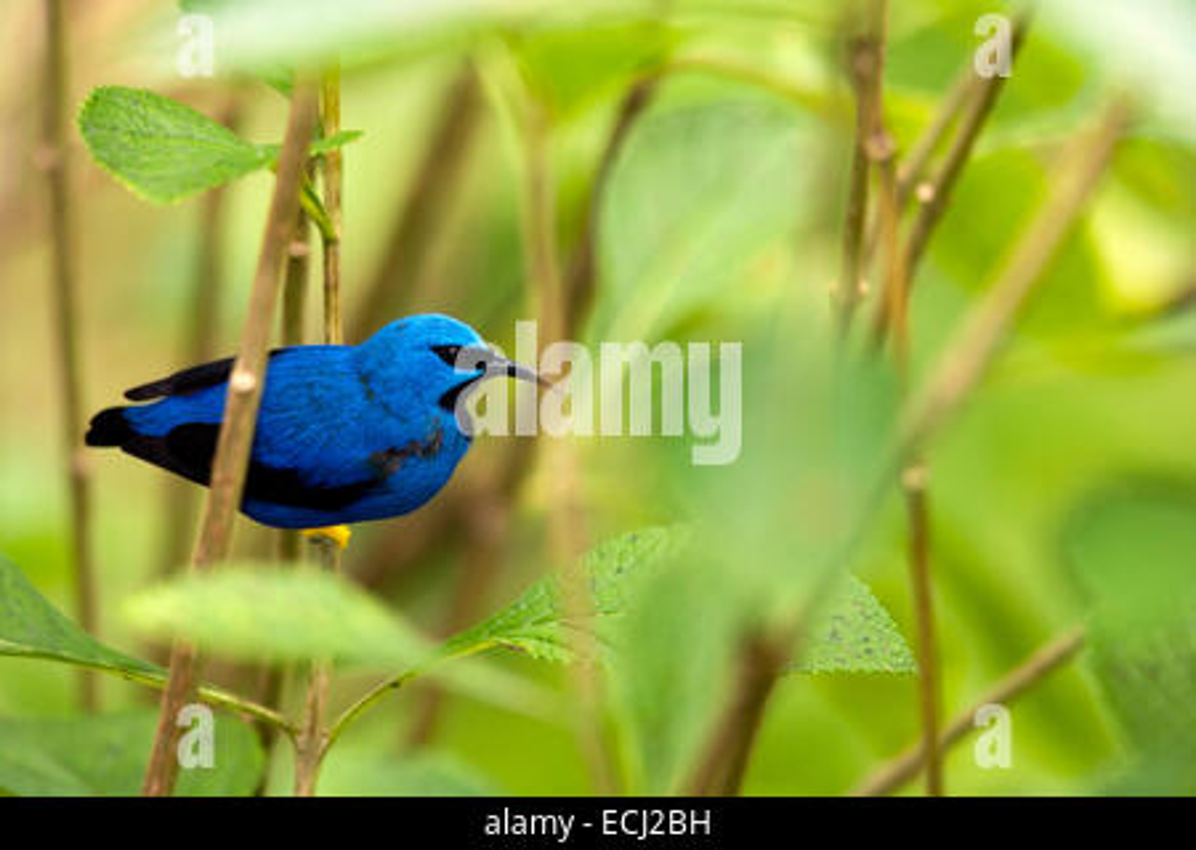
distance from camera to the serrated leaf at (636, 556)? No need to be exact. 20in
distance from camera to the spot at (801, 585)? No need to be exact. 14in
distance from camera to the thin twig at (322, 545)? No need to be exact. 21in
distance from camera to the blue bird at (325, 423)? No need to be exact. 21in
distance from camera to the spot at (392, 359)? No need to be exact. 21in
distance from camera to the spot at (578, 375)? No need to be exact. 25in
